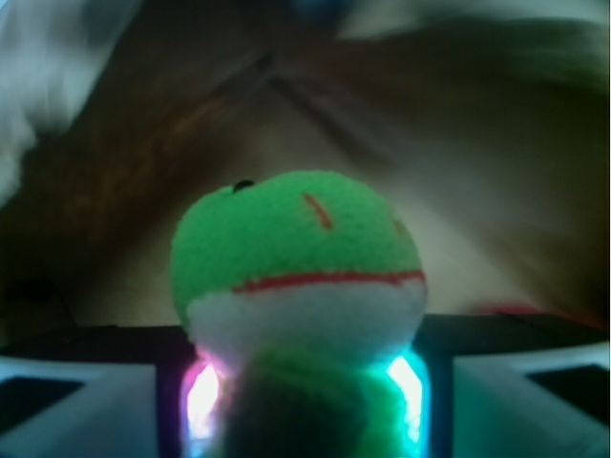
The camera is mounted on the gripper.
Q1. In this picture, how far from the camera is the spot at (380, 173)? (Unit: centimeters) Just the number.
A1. 14.3

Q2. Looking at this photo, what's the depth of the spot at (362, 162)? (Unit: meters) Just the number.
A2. 0.144

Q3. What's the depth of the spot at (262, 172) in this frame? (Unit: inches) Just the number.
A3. 5.8

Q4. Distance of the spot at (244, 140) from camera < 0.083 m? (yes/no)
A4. No.

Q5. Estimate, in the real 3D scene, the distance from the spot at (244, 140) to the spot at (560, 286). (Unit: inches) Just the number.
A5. 6.0

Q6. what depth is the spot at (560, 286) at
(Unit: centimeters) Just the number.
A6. 12.4

